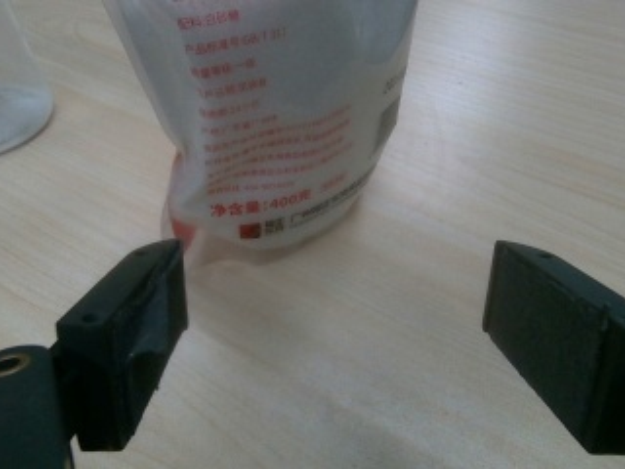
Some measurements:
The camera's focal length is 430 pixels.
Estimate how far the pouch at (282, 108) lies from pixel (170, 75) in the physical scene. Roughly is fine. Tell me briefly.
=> Approximately 3 cm.
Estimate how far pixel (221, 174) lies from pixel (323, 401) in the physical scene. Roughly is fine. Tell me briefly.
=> Approximately 8 cm.
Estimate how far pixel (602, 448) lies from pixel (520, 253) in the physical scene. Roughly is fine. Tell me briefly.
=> Approximately 4 cm.
